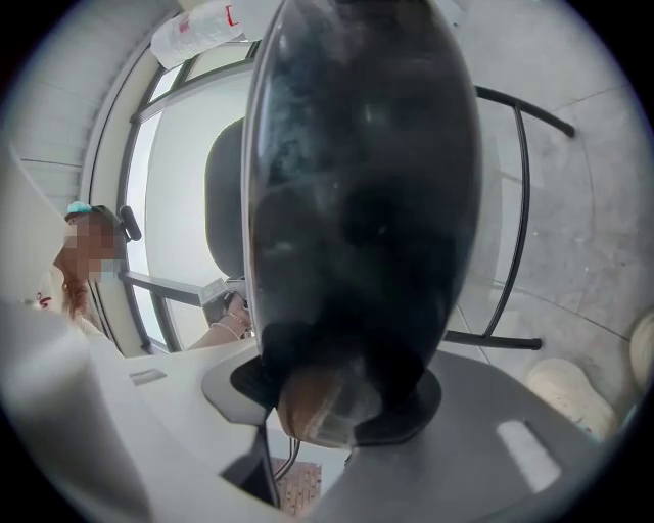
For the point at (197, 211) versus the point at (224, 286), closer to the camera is the point at (224, 286).
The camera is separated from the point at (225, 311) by 278 mm.
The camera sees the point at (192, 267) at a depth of 866 mm.
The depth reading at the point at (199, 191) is 773 mm.
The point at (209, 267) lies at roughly 865 mm from the camera.
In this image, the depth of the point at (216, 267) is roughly 864 mm.
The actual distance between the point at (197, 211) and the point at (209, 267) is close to 364 mm.
